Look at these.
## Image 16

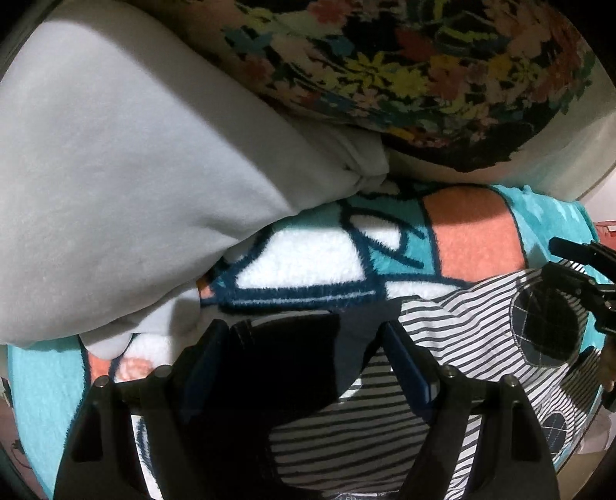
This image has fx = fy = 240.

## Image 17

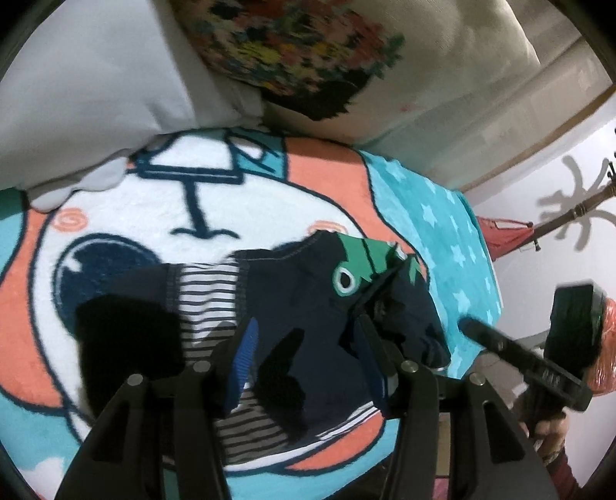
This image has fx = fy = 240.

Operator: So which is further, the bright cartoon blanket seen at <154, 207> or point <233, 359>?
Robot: The bright cartoon blanket seen at <154, 207>.
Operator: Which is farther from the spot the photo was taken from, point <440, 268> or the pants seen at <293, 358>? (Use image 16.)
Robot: Point <440, 268>.
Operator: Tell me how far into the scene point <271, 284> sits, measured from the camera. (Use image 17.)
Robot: 166mm.
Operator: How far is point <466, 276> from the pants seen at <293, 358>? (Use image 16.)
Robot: 145mm.
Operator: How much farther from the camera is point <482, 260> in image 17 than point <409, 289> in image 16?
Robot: 379mm.
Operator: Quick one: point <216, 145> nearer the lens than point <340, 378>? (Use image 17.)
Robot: No.
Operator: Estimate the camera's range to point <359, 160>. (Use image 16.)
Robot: 141mm.
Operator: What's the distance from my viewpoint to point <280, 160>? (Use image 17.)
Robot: 232mm.
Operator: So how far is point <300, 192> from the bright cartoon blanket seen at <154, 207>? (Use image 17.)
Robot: 139mm.
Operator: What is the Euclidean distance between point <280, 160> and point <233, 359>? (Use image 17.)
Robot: 208mm.
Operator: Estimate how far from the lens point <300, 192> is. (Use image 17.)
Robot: 232mm.
